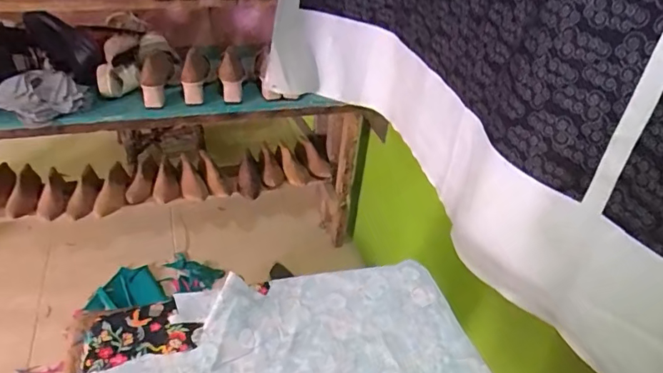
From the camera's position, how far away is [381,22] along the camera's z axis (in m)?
1.289

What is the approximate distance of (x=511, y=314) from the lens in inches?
38.37

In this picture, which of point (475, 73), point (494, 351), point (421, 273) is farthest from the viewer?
point (494, 351)

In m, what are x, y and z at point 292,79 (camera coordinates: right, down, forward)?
(-0.106, -0.290, 1.360)

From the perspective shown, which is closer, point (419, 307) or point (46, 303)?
point (419, 307)

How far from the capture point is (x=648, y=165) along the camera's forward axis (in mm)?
617

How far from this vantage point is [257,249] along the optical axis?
1766 millimetres

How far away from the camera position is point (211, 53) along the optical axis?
1404 mm

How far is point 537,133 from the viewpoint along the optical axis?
731mm

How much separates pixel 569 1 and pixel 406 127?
0.642 meters

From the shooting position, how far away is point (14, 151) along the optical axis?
1.747m

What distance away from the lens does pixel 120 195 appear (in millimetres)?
1516

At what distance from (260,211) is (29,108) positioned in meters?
0.752

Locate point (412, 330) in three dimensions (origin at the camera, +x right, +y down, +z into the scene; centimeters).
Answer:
(10.9, 19.4, 67.5)

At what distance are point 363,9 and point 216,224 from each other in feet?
2.771

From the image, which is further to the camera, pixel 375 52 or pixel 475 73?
pixel 375 52

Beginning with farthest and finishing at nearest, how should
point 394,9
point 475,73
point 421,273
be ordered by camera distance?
1. point 394,9
2. point 475,73
3. point 421,273

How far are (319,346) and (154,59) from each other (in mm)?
946

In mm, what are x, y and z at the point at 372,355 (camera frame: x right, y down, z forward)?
(52, 216, 640)

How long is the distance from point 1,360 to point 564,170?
4.664ft

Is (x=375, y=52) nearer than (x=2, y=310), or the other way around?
(x=375, y=52)

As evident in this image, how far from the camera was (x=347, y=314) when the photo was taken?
0.688 m

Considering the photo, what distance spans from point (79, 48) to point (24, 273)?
801mm
